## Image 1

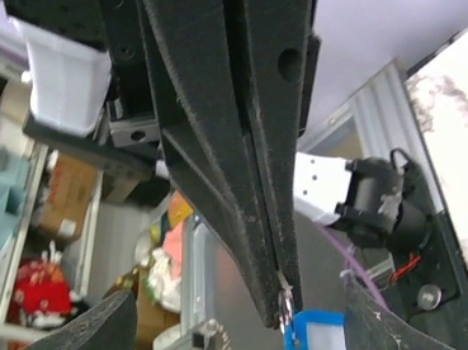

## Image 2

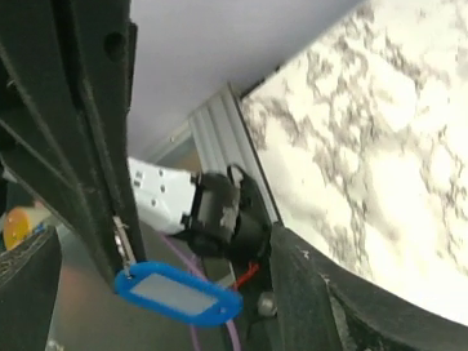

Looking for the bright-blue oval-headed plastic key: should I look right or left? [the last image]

left

